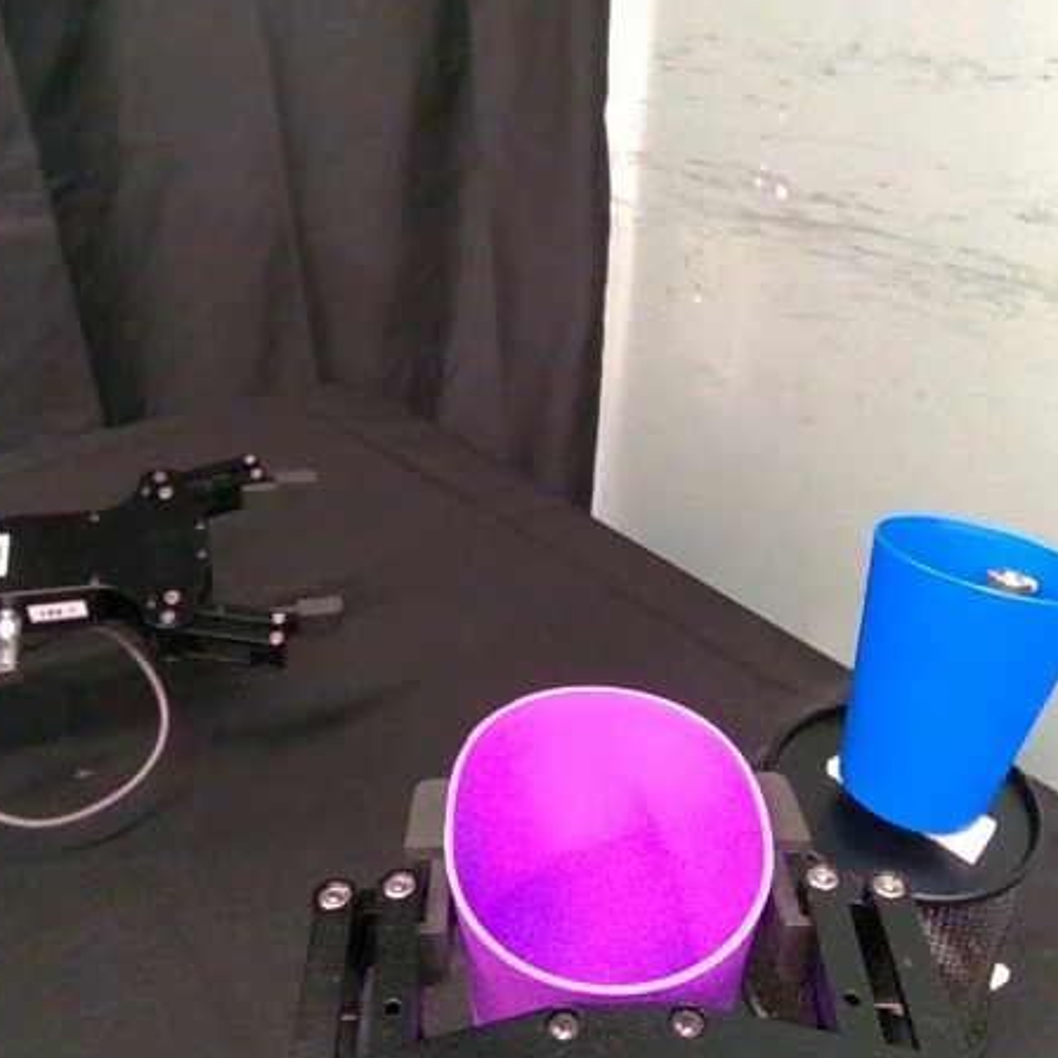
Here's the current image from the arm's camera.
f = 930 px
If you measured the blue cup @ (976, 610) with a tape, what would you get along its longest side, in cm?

It measures roughly 9.4 centimetres.

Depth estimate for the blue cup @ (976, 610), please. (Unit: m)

Close to 0.241 metres.

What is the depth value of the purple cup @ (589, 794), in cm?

Close to 16.9 centimetres.

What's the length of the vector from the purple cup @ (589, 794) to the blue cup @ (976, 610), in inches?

My estimate is 5.1 inches.

